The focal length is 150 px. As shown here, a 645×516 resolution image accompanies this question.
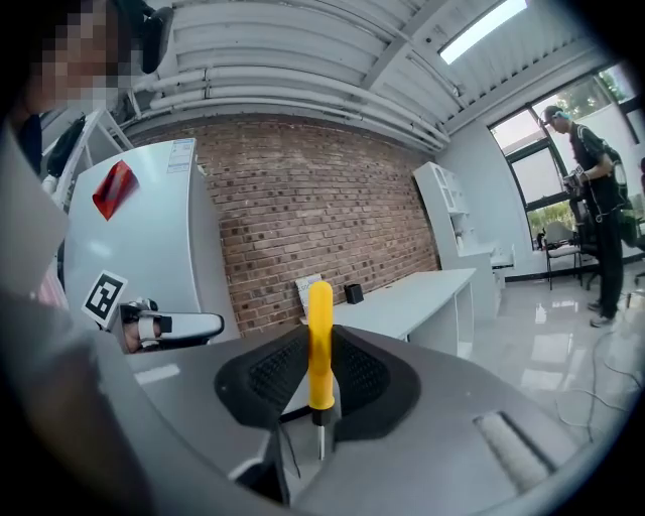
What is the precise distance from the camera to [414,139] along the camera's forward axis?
1.822 metres

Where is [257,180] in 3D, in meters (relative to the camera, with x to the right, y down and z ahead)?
(-0.484, -0.527, 1.006)

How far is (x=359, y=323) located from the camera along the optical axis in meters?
0.712

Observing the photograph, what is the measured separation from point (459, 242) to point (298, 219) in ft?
7.221

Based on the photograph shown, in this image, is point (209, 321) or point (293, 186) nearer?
point (209, 321)

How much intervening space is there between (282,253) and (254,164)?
72.3 centimetres

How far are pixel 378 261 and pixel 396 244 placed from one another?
1.037 feet

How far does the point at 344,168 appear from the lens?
1.331 meters

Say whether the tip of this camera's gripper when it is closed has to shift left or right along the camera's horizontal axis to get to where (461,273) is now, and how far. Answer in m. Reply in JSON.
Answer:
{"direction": "right", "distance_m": 1.047}

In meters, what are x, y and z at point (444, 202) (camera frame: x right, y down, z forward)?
(1.392, -0.583, 1.433)

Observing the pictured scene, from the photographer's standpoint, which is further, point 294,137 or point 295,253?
point 294,137

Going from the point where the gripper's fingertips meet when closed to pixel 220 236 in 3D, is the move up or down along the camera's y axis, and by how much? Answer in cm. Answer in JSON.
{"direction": "up", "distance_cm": 15.8}

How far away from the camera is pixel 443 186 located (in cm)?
150.1

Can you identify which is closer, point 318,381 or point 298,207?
point 318,381

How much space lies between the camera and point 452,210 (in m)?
1.472

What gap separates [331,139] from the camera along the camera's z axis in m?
1.342

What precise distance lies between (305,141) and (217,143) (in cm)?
76.8

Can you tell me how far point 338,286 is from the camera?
3.674 feet

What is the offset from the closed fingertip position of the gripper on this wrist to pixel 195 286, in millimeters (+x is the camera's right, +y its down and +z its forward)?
(-299, 28, 189)

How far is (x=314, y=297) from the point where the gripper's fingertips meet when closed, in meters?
0.020

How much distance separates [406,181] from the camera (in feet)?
5.583

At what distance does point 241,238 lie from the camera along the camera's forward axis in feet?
3.000

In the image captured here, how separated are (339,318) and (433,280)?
0.786m

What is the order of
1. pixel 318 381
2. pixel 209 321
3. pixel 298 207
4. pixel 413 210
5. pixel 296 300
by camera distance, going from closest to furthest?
pixel 318 381
pixel 209 321
pixel 296 300
pixel 298 207
pixel 413 210

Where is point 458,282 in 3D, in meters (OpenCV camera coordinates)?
(0.863, 0.192, 0.784)

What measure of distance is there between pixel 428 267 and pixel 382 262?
0.781m

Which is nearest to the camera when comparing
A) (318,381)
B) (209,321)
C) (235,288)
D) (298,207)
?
(318,381)
